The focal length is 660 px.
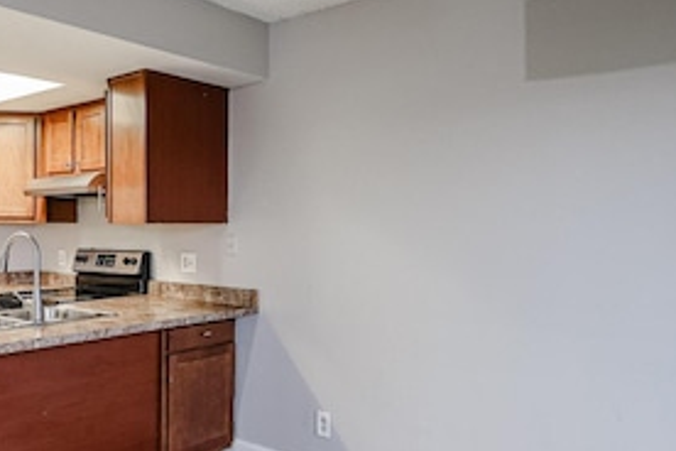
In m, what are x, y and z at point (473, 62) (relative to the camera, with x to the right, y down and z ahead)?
(0.55, -0.67, 2.81)

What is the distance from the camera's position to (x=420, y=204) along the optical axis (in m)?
2.95

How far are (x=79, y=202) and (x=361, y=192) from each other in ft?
7.87

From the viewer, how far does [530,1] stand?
2.67m

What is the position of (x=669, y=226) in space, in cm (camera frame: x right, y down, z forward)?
(113, 1, 240)

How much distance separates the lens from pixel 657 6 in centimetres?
242

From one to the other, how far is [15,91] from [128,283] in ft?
4.30

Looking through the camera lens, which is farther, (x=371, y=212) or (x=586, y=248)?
(x=371, y=212)

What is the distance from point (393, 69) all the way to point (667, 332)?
5.06 ft

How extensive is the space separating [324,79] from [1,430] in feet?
6.95

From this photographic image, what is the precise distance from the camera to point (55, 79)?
132 inches

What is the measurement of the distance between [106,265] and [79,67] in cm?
147

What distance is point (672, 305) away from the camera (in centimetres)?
239

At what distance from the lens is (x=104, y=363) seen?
9.26 ft

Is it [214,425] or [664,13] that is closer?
[664,13]

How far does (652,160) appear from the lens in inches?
95.6

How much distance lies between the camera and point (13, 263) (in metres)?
4.78

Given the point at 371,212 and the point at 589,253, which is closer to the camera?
the point at 589,253

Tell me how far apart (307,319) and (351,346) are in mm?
287

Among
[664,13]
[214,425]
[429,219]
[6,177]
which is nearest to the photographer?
[664,13]

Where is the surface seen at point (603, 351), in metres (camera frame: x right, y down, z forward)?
(0.96, 0.47, 2.51)

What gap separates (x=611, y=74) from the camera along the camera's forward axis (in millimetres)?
2504

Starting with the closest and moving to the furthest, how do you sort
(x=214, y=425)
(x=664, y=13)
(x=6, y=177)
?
(x=664, y=13), (x=214, y=425), (x=6, y=177)
